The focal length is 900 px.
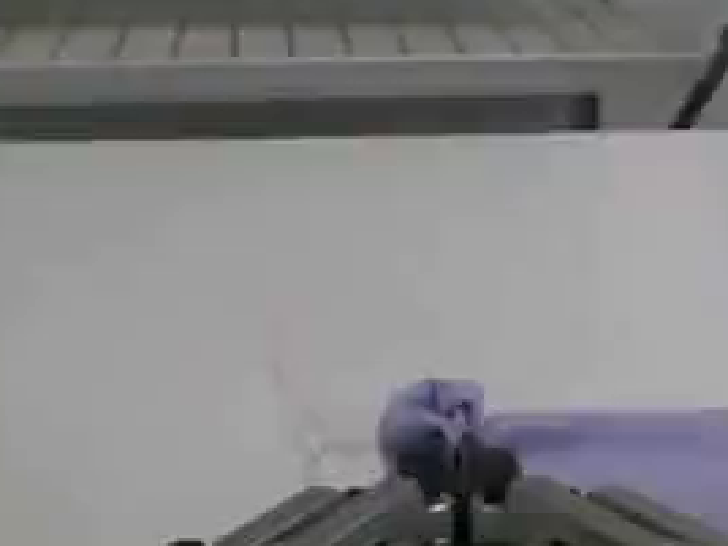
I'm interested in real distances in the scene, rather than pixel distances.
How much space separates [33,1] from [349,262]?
2.768ft

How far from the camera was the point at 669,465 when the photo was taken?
0.821 feet

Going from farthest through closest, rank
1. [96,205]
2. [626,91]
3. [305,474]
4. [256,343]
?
[626,91]
[96,205]
[256,343]
[305,474]

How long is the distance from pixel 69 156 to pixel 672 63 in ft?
2.136

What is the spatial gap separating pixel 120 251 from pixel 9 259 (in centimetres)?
4.4

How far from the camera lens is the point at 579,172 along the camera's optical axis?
468 millimetres

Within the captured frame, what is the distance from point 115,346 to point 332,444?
0.093m

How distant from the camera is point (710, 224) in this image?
0.413 metres

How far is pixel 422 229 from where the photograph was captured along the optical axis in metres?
0.405

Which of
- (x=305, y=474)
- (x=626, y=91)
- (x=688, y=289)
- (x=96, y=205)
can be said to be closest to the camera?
(x=305, y=474)

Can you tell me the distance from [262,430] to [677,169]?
0.299 m

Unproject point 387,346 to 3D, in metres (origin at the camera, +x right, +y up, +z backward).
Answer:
(0.009, -0.026, -0.319)

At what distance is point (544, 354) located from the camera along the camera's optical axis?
317 millimetres

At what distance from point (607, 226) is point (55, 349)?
0.244m

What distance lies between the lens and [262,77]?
2.861 feet

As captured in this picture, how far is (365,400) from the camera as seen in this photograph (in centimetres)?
29.2

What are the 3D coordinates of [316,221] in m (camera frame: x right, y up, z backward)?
(-0.021, 0.024, -0.409)

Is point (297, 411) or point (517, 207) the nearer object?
point (297, 411)

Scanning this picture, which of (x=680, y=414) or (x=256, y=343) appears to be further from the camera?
(x=256, y=343)

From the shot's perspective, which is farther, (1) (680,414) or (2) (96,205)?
(2) (96,205)

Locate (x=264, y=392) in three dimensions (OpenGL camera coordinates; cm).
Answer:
(-3.2, -3.9, -29.7)

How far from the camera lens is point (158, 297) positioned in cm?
34.8

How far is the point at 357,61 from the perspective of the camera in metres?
0.878
